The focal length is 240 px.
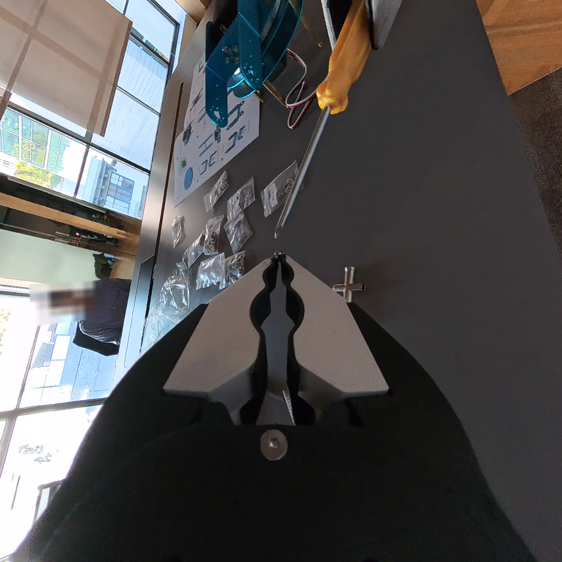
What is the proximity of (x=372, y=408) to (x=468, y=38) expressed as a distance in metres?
0.251

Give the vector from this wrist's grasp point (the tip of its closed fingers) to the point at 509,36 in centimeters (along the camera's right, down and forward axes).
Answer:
(104.0, -109.9, 91.9)

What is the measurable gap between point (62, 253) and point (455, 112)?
4.310 m

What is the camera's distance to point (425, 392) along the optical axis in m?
0.064

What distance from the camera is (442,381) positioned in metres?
0.138

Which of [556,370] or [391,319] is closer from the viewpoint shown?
[556,370]

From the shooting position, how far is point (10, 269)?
9.129ft

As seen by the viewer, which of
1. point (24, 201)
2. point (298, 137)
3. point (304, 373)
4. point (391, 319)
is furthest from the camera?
point (24, 201)

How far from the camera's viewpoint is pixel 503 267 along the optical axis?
0.422ft

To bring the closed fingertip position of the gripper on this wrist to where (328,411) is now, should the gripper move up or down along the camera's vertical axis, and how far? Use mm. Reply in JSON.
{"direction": "down", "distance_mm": 47}

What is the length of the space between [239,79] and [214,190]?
0.164 meters

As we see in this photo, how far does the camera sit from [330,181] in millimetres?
226

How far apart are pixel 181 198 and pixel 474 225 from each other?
1.647ft

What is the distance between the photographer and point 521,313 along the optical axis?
0.121 m

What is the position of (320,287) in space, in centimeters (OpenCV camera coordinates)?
(1.8, 0.3, 10.6)

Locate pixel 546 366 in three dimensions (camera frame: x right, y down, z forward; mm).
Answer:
(125, 40, 112)

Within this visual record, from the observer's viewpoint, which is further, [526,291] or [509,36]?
[509,36]

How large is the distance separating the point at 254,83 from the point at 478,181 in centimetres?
19.0

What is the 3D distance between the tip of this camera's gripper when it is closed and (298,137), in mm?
195

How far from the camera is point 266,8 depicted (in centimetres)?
22.6

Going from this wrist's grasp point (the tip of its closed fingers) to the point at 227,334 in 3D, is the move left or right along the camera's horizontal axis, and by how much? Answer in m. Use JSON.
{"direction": "left", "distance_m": 0.018}

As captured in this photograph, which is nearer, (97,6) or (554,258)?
(554,258)

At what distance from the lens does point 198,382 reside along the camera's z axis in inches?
2.63

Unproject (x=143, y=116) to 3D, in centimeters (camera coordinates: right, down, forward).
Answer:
(-229.4, -274.8, 392.8)

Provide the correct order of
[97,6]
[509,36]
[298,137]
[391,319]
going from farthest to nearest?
[97,6], [509,36], [298,137], [391,319]

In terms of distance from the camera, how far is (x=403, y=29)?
0.664 feet

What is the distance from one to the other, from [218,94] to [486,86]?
229 millimetres
